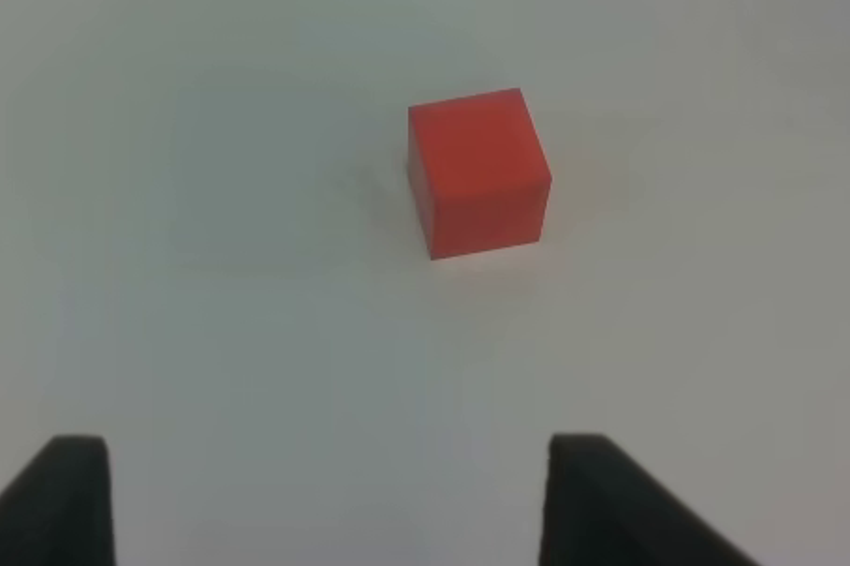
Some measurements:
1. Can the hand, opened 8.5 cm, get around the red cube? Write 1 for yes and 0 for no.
1
